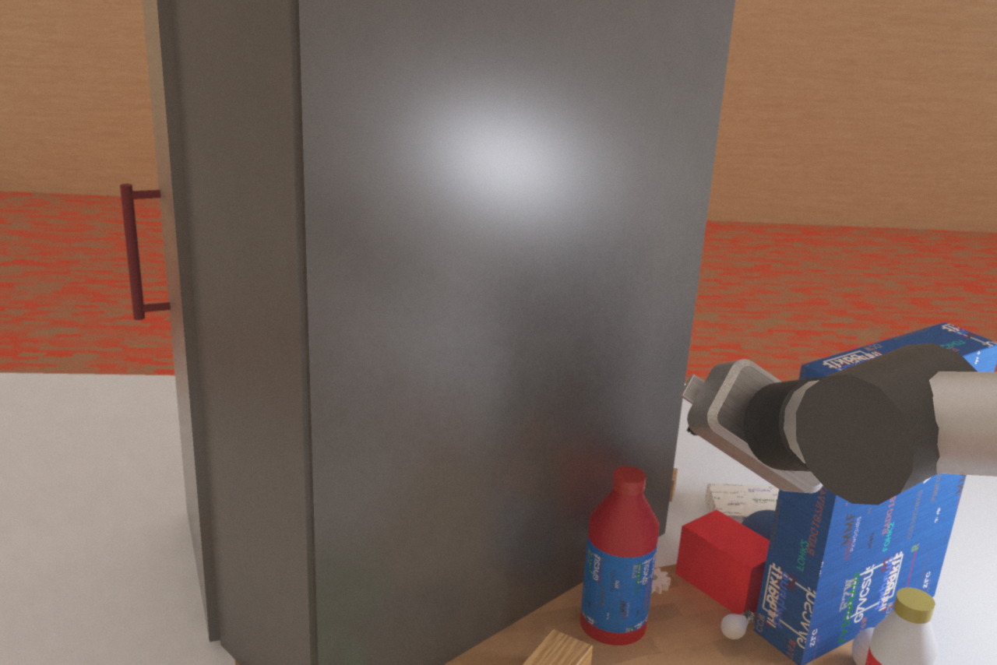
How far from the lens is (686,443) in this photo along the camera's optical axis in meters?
1.341

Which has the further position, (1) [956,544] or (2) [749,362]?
(1) [956,544]

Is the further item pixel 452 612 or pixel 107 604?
pixel 107 604

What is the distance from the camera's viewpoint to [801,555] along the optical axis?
0.926 meters

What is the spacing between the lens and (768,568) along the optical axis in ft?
3.165

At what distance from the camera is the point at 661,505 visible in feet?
3.680

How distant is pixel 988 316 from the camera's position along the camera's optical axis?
3.589 meters

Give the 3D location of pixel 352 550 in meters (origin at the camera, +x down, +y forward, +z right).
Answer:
(0.172, 0.802, -0.115)

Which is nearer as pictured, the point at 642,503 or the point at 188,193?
the point at 188,193

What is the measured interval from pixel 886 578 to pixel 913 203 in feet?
12.784

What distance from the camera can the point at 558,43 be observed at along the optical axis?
781 millimetres

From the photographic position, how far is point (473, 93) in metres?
0.737

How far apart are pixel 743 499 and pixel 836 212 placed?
143.10 inches

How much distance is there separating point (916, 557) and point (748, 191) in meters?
3.635

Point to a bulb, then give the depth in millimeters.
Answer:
[736,624], 974 millimeters

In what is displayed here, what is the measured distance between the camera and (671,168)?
36.78 inches

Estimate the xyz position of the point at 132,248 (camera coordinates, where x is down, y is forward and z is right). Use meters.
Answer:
(-0.081, 0.973, -0.350)

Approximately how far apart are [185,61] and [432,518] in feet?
1.347
